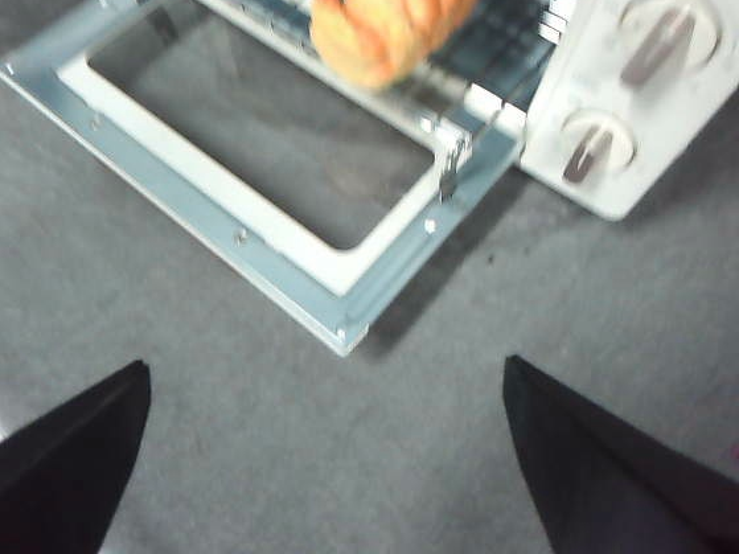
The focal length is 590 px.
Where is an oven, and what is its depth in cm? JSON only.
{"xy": [590, 61], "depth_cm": 26.7}
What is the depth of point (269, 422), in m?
0.320
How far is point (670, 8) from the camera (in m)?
0.222
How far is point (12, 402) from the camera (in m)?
0.329
